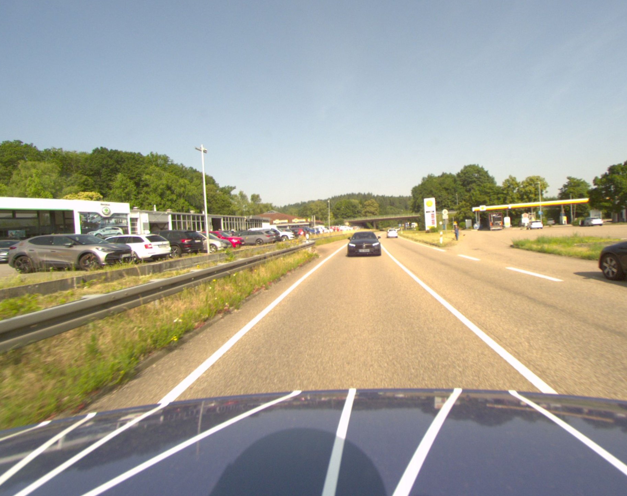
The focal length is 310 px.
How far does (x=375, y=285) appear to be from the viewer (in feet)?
30.3

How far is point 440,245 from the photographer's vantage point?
23360mm

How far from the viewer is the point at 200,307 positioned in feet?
19.6

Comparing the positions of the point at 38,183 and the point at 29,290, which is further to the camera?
the point at 38,183

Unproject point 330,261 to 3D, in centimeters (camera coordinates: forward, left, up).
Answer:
(1685, -105, -68)

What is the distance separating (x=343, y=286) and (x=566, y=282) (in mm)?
6526

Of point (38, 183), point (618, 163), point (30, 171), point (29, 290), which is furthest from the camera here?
point (30, 171)

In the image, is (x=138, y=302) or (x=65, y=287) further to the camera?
(x=65, y=287)

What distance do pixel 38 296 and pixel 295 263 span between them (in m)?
7.61

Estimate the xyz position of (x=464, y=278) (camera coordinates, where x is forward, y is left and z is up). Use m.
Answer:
(9.51, -4.89, -0.99)

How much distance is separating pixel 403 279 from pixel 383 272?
1980 mm

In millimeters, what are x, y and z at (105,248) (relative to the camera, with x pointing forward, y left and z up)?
(14711, 8715, 28)

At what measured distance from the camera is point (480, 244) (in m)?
24.0

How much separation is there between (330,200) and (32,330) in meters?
50.3

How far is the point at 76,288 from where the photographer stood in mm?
10760

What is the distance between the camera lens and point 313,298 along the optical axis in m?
7.83

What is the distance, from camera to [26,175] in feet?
288

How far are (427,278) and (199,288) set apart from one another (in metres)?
6.83

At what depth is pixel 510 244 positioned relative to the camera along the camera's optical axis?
23199 mm

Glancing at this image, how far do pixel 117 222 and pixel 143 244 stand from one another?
20.6 meters

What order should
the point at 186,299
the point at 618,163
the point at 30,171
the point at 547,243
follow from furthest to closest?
1. the point at 30,171
2. the point at 618,163
3. the point at 547,243
4. the point at 186,299

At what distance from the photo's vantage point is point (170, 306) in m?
6.01

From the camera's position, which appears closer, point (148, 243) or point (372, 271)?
point (372, 271)
